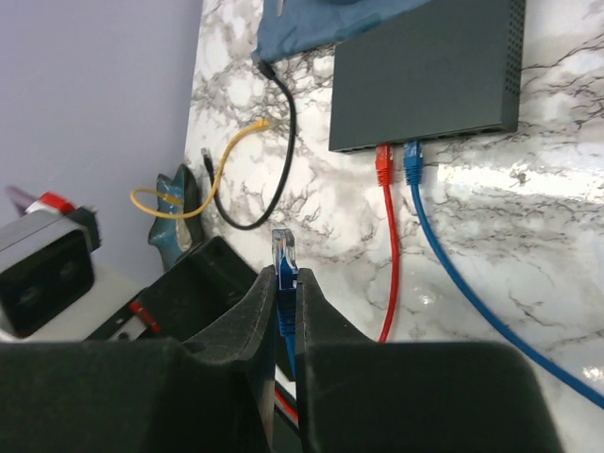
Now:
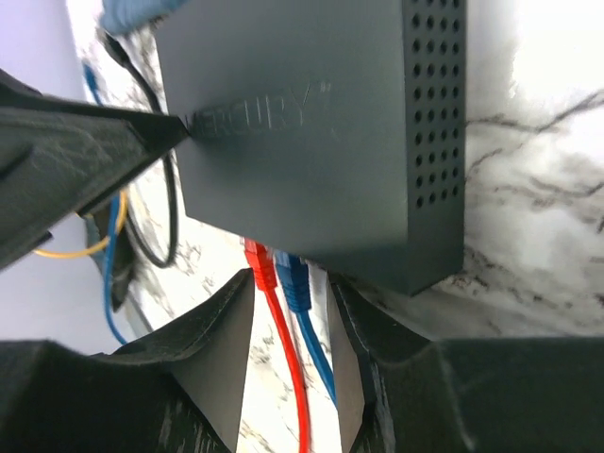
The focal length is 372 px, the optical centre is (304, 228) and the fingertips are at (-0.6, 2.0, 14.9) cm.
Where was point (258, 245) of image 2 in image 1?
[388, 150]
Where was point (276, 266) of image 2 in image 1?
[406, 157]
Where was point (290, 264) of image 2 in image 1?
[416, 152]
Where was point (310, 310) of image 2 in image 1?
[420, 183]
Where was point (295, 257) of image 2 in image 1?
[419, 147]
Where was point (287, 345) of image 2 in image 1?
[391, 225]
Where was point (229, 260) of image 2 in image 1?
[341, 190]
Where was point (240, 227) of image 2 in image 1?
[383, 136]
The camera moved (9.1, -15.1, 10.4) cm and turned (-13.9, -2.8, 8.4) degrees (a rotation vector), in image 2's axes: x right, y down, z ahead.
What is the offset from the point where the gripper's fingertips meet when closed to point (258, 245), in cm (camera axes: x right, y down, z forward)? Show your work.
Same point in image 1: (388, 150)
Lens distortion: small
With the camera's turn undone = (388, 150) rotated by (13.9, 2.8, -8.4) degrees = (395, 33)
Parallax in y = 33 - 245 = -212 px
Pixels from centre = 33 - 228 = -195 px
Depth = (focal length * move down - pixels from centre * move ahead) / parallax = (372 * (-15.1) - (-195) * 10.4) / (-212) = (-5617.2 - (-2028)) / (-212) = -3589.2 / (-212) = 16.9 cm
Right of the camera = (x - centre x) * depth / focal length = (258 - 304) * 16.9 / 372 = -2.1 cm
Down from the camera = (y - centre y) * depth / focal length = (245 - 228) * 16.9 / 372 = 0.8 cm
From the fingertips = (right, down, depth) - fingertips = (-2.1, 0.8, 16.9) - (-0.6, 2.0, 14.9) = (-1.5, -1.2, 2.0) cm
Between the fingers? no
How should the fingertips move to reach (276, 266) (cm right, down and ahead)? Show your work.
Same point in image 1: (406, 157)
Lens distortion: small
With the camera's turn undone = (406, 157) rotated by (13.9, 2.8, -8.4) degrees = (416, 38)
Parallax in y = 38 - 266 = -228 px
Pixels from centre = 38 - 228 = -190 px
Depth = (focal length * move down - pixels from centre * move ahead) / parallax = (372 * (-15.1) - (-190) * 10.4) / (-228) = (-5617.2 - (-1976)) / (-228) = -3641.2 / (-228) = 16.0 cm
Right of the camera = (x - centre x) * depth / focal length = (276 - 304) * 16.0 / 372 = -1.2 cm
Down from the camera = (y - centre y) * depth / focal length = (266 - 228) * 16.0 / 372 = 1.6 cm
From the fingertips = (right, down, depth) - fingertips = (-1.2, 1.6, 16.0) - (-0.6, 2.0, 14.9) = (-0.6, -0.4, 1.1) cm
Between the fingers? maybe
